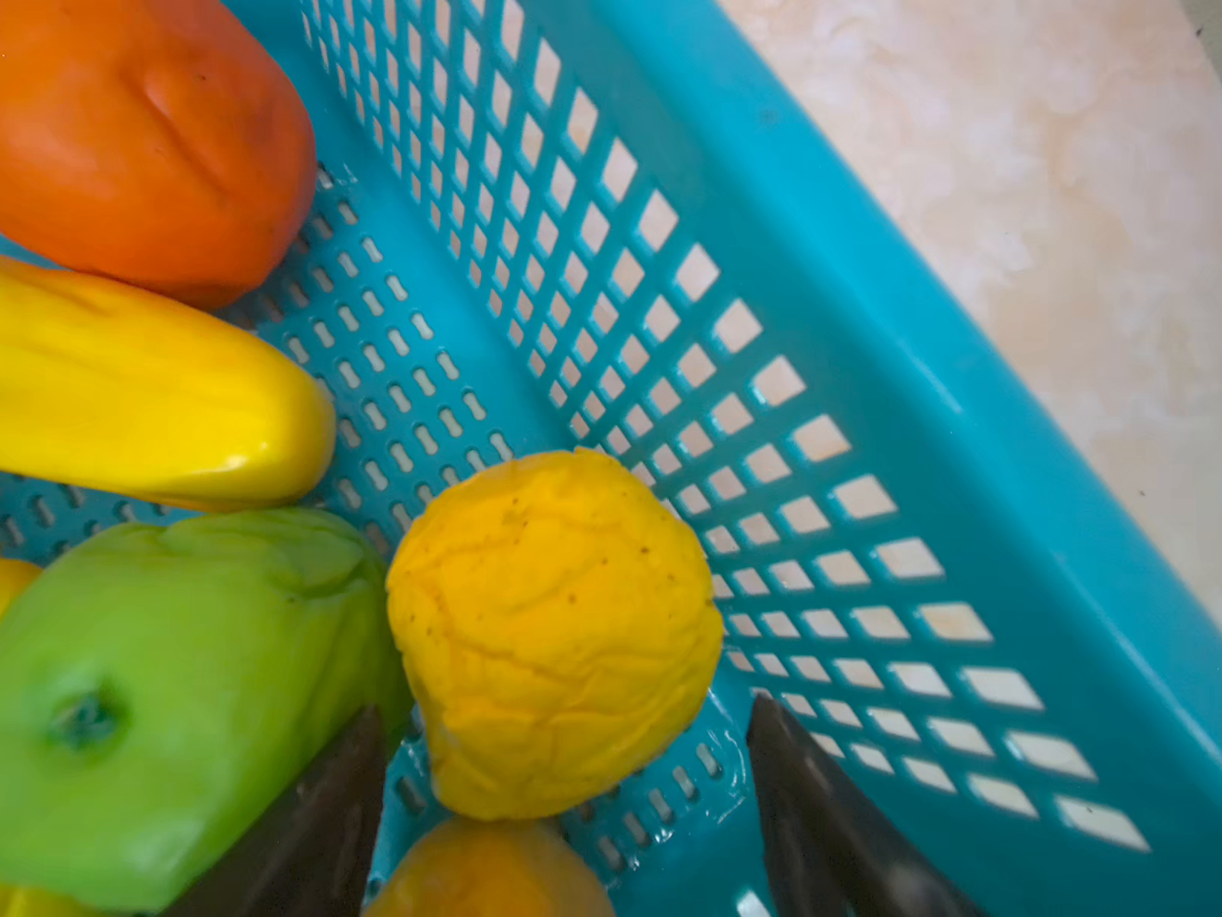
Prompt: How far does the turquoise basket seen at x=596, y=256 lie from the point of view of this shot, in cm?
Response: about 10.5 cm

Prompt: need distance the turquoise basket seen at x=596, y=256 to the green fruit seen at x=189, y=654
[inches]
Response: about 3.6 in

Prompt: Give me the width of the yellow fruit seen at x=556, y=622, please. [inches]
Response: about 2.1 in

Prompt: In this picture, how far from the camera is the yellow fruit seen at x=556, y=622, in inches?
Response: about 3.3 in

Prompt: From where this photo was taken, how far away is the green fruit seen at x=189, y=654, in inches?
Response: about 2.8 in

